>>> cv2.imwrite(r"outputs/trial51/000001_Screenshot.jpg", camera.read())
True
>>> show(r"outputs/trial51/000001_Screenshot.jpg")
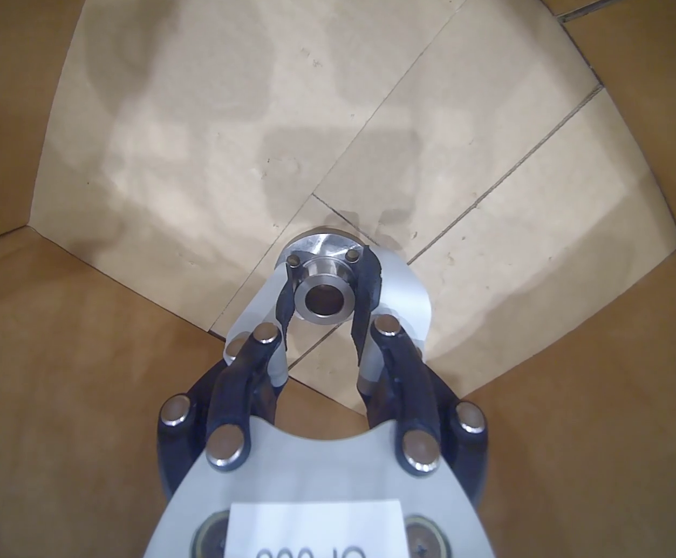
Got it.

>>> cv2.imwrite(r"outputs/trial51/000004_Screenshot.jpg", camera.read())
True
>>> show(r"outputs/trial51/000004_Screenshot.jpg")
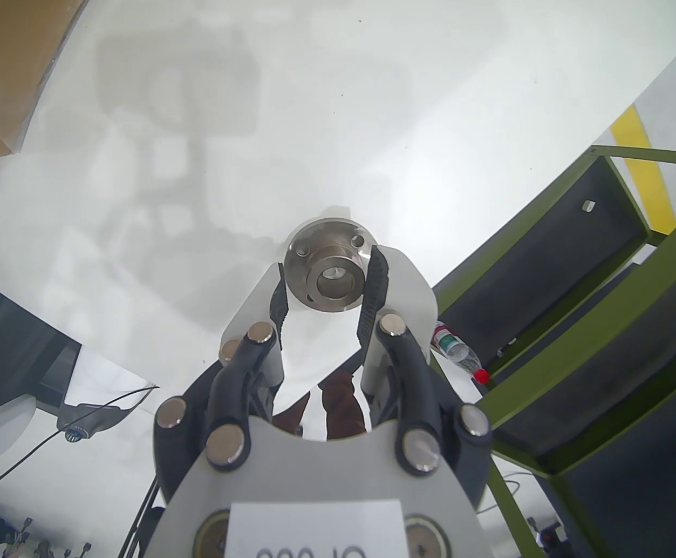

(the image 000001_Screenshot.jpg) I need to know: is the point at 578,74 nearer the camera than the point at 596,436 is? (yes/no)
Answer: Yes
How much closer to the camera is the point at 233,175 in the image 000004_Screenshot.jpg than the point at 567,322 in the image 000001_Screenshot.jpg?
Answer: 0.030 metres
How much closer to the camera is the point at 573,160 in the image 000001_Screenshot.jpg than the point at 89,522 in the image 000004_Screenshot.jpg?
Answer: 1.272 metres
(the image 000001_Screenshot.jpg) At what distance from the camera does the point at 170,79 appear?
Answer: ~0.098 metres
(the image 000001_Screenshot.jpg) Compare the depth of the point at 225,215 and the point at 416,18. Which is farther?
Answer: The point at 225,215
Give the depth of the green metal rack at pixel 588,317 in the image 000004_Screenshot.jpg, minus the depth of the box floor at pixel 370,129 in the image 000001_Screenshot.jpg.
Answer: 0.335 metres
